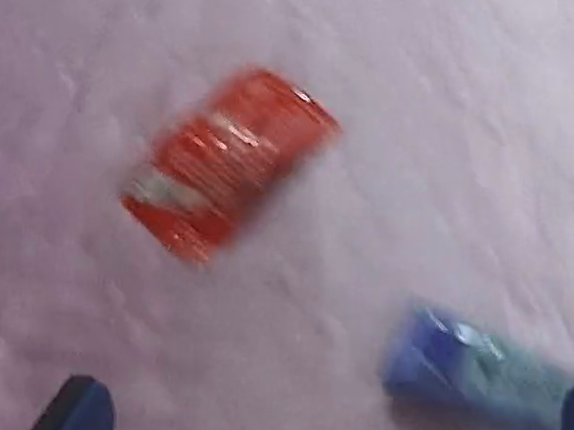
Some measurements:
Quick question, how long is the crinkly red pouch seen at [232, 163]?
9.0 cm
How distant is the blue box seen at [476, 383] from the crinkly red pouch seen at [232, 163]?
13.2 cm
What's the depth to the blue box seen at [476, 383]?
17.0 cm
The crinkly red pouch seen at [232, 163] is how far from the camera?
24.3 cm
